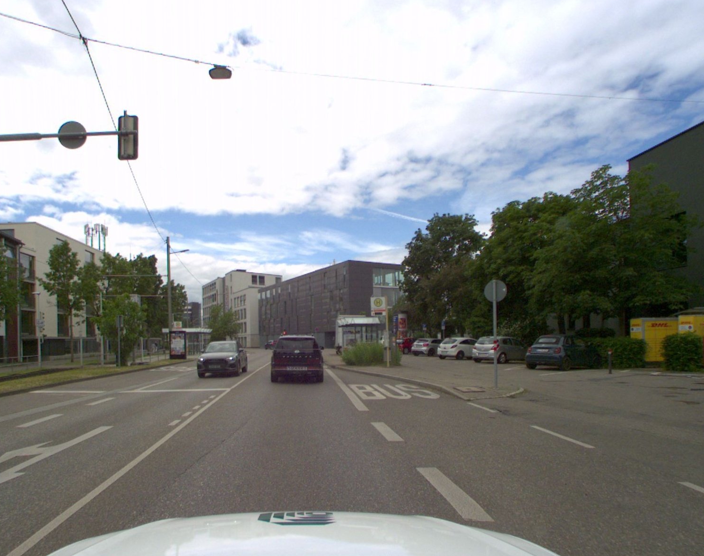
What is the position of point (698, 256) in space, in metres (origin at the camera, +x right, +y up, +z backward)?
(17.07, 0.84, -26.05)

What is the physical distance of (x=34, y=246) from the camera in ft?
137

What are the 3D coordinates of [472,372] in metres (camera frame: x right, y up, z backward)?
(4.80, -3.93, -19.37)

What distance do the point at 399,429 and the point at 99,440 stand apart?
4788 millimetres

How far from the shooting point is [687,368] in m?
18.6

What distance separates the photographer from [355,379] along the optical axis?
17.3m

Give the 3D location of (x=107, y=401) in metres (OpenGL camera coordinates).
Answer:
(-6.44, -3.17, -10.96)

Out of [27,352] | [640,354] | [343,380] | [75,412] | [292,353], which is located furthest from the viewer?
[27,352]

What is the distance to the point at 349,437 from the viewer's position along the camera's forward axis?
6830 millimetres

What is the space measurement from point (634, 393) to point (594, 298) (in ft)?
37.3

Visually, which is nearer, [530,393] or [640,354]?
[530,393]

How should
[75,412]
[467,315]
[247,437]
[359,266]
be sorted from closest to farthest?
[247,437] < [75,412] < [467,315] < [359,266]

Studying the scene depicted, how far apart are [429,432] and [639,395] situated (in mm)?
6971

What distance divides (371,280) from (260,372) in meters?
51.7

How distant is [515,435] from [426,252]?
36.8 metres

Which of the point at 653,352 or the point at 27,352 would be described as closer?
the point at 653,352

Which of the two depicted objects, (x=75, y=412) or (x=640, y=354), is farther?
(x=640, y=354)

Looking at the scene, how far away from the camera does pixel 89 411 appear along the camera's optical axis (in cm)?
929

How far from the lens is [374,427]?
7586 mm

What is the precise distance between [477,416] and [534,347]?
520 inches

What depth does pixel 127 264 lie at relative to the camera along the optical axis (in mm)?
43070

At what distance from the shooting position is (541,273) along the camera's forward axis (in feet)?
76.9

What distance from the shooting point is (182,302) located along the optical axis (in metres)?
68.1
